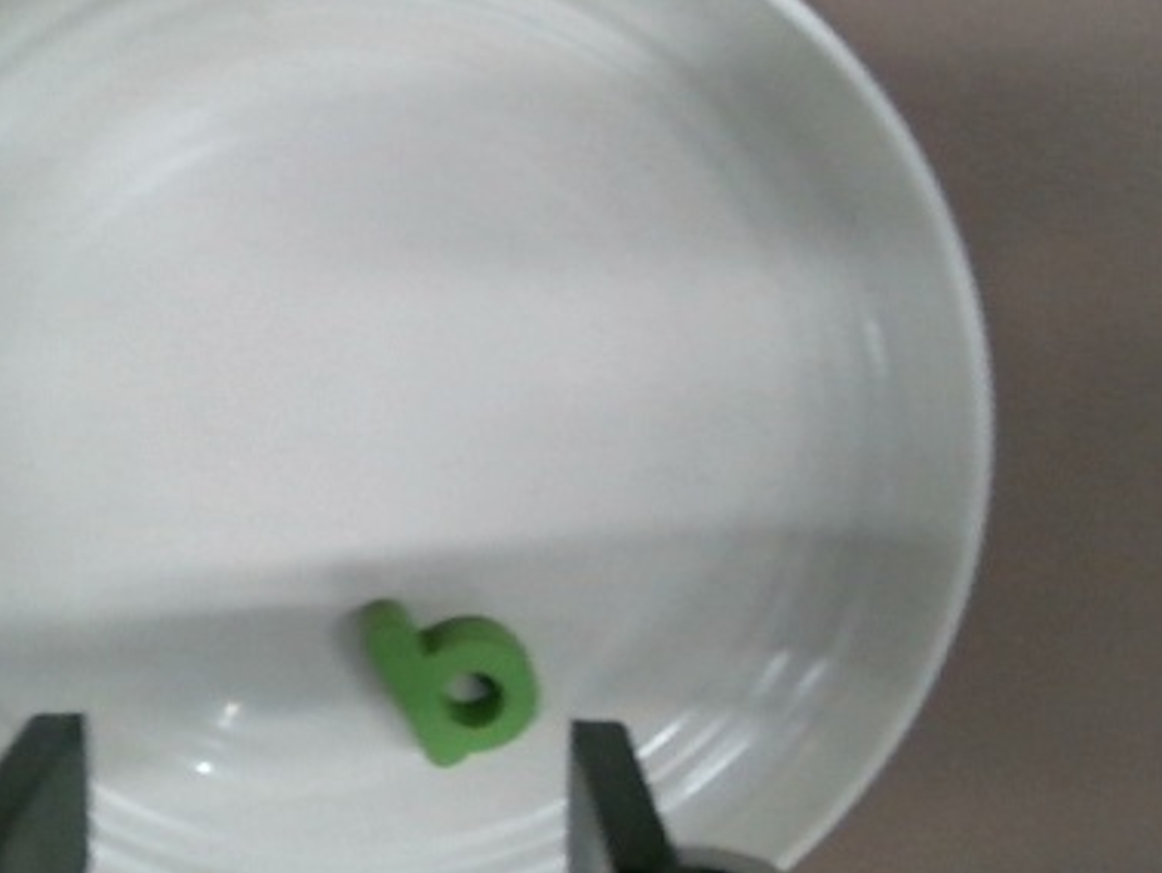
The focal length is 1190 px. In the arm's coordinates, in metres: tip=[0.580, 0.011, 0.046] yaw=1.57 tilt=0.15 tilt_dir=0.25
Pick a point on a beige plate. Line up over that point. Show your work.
Beige plate: pixel (345, 216)
Where the gripper would land: (338, 617)
Offset right in the image ≈ 0.003 m
Offset up in the image ≈ 0.071 m
Image right, in the arm's axes = (cos(yaw), sin(yaw)) = (cos(1.57), sin(1.57)) = (0.001, 1.000)
Image up, in the arm's axes = (-sin(yaw), cos(yaw)) = (-1.000, 0.001)
Move = offset right × image right + offset up × image up = 0.003 × (0.001, 1.000) + 0.071 × (-1.000, 0.001) = (-0.071, 0.003) m
New position = tip + move = (0.580, 0.011) + (-0.071, 0.003) = (0.509, 0.014) m
Length of the move = √((-0.071)² + 0.003²) = 0.071 m
Already lined up (within 0.02 m)? 0.071 ≥ 0.02, so no
